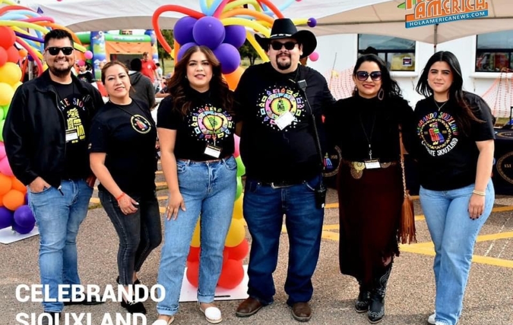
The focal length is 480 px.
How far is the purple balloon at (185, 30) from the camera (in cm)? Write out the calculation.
Endpoints: (185, 16), (185, 44)
Physical size ≈ 16.9 cm
Apparent size = 44 - 16 = 28 px
Depth = focal length · physical size / apparent size = 480 · 16.9 / 28 = 289.7 cm
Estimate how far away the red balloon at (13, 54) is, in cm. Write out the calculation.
Endpoints: (13, 45), (13, 62)
Physical size ≈ 15.1 cm
Apparent size = 62 - 45 = 17 px
Depth = focal length · physical size / apparent size = 480 · 15.1 / 17 = 426.4 cm
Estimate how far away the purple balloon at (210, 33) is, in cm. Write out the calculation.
Endpoints: (211, 16), (211, 49)
Physical size ≈ 19.6 cm
Apparent size = 49 - 16 = 33 px
Depth = focal length · physical size / apparent size = 480 · 19.6 / 33 = 285.1 cm
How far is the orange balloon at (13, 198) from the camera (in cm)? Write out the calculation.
Endpoints: (2, 200), (25, 200)
Physical size ≈ 21.2 cm
Apparent size = 25 - 2 = 23 px
Depth = focal length · physical size / apparent size = 480 · 21.2 / 23 = 442.4 cm
